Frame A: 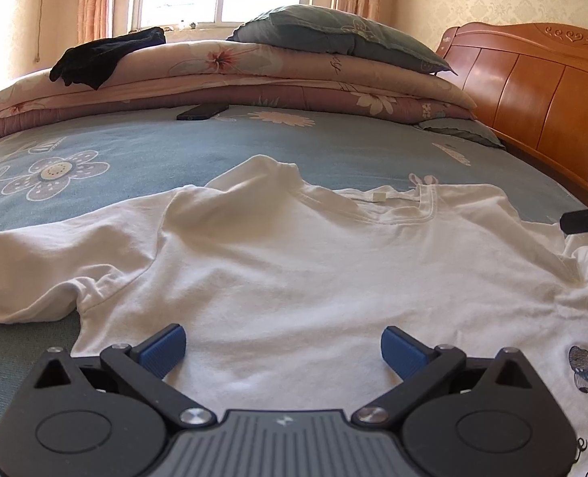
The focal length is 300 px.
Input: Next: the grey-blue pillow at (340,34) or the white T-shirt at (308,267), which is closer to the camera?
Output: white T-shirt
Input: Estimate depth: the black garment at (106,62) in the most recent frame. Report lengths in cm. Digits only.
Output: 57.7
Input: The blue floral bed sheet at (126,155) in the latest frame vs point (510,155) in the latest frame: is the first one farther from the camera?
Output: no
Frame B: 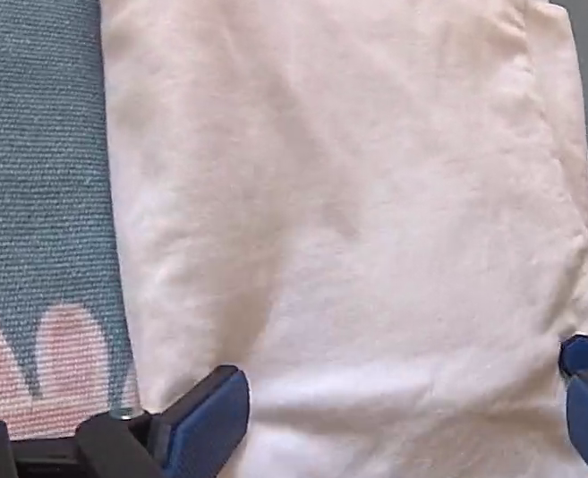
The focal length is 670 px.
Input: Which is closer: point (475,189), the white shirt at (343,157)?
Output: white shirt at (343,157)
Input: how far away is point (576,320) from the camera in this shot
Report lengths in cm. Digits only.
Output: 25.7
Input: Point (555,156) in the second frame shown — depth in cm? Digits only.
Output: 28.4
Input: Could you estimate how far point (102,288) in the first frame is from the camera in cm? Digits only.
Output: 14.3
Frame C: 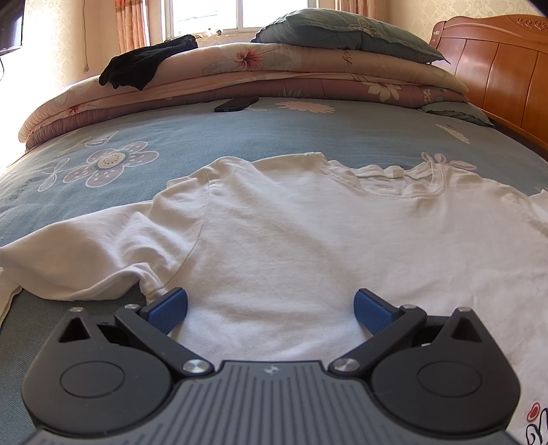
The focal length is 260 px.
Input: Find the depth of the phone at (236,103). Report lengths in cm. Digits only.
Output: 63.0
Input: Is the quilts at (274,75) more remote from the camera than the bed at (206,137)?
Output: yes
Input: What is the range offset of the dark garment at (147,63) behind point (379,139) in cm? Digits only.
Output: 19.4
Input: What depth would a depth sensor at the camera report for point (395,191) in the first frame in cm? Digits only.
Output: 33.5
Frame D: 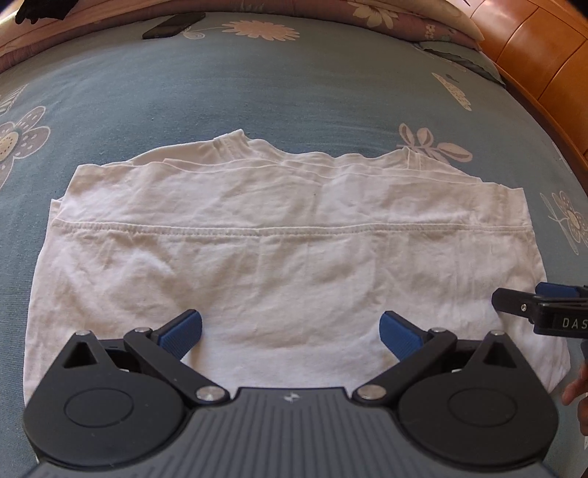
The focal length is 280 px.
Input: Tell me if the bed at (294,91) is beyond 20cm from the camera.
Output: yes
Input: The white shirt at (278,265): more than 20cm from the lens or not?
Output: no
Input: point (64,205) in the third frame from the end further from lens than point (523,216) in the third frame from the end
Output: no
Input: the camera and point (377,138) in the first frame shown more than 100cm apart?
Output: no
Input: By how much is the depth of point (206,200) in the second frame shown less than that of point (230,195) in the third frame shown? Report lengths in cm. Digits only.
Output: 5.1
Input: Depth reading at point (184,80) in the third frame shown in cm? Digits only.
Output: 68.4
